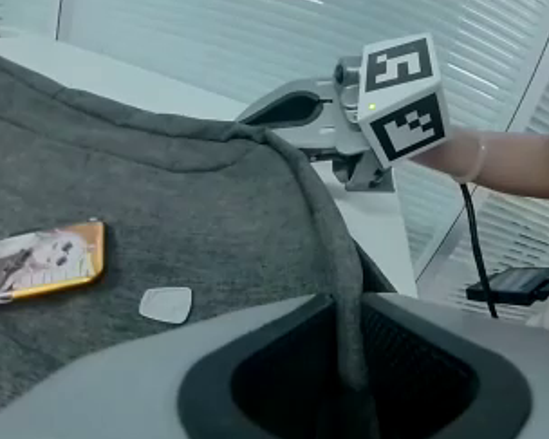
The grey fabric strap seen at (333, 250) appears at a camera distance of 13.0 centimetres.
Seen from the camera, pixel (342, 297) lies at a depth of 11.4 centimetres.
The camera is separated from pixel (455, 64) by 35.5 centimetres.
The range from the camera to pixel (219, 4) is 43.1 centimetres.
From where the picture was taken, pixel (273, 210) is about 16.3 centimetres away.
